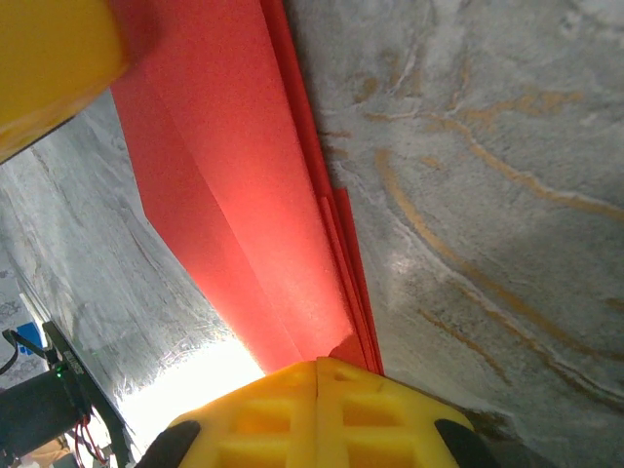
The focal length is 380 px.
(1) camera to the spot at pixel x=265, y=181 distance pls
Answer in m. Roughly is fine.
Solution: About 0.09 m.
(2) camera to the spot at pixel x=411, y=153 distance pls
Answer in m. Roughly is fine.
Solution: About 0.06 m.
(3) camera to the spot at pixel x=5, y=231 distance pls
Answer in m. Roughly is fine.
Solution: About 0.51 m.
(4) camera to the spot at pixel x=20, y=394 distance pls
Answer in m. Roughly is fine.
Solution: About 0.34 m.
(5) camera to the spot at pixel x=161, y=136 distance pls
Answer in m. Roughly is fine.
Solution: About 0.12 m.
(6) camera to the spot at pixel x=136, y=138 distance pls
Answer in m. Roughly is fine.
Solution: About 0.13 m.
